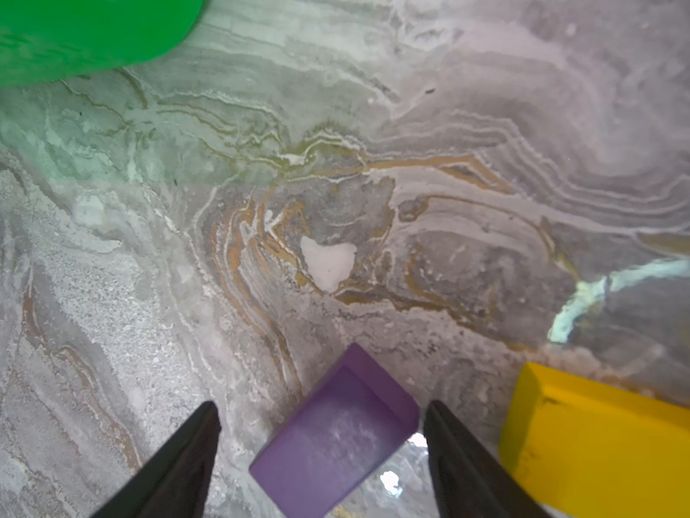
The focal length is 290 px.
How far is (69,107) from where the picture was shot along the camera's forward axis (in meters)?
0.13

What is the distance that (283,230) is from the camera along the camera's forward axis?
0.11 meters

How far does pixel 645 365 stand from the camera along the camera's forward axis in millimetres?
85

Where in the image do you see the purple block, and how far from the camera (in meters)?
(337, 443), 0.096 meters

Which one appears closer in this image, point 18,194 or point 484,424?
point 484,424

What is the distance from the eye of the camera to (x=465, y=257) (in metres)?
0.09

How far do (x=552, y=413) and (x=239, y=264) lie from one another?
0.11 m

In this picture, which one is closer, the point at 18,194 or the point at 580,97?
the point at 580,97

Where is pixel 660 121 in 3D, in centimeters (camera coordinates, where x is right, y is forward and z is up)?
(7.6, 7.8, 3.1)

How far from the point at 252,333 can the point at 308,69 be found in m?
0.10

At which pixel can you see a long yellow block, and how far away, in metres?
(612,438), 0.075 metres

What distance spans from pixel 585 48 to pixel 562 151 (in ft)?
0.08

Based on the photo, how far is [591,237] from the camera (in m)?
0.08

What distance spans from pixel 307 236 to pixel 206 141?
5.6 cm

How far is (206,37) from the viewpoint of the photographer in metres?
0.11

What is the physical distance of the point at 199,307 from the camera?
0.12 m

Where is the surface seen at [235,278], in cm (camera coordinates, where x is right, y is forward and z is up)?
(-4.6, 11.6, -0.7)

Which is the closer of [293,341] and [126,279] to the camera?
[293,341]

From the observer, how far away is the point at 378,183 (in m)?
0.10
